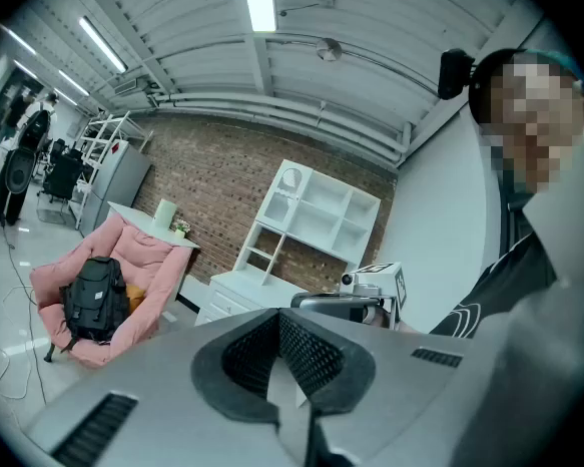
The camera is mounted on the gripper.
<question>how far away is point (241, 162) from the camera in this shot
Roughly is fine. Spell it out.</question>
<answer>one hundred seventy centimetres</answer>
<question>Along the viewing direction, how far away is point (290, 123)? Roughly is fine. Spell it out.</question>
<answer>one hundred sixty centimetres</answer>
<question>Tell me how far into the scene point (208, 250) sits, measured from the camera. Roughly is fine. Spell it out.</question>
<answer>one hundred fifty-eight centimetres</answer>
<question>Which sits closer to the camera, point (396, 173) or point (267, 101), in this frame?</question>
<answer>point (267, 101)</answer>
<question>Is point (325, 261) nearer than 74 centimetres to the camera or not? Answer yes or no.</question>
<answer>no</answer>
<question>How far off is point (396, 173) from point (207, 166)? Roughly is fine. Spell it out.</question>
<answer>two hundred forty-five centimetres</answer>
